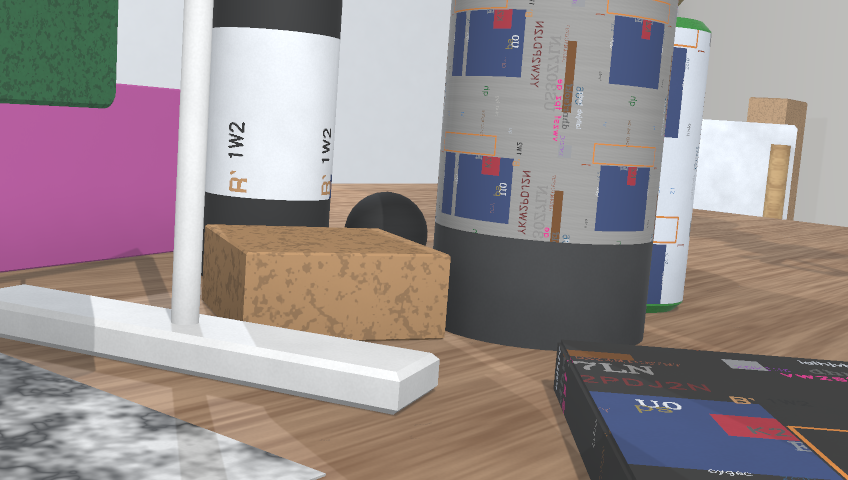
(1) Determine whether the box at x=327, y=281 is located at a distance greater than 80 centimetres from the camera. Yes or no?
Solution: no
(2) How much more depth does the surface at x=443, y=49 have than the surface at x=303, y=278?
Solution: About 332.7 centimetres further away.
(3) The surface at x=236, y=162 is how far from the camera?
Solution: Around 42.6 centimetres.
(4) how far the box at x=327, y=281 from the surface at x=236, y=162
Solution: Best guess: 11.8 centimetres.
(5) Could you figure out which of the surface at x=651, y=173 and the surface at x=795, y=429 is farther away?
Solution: That's the surface at x=651, y=173.
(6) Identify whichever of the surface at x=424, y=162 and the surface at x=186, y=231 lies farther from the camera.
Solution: Probably the surface at x=424, y=162.
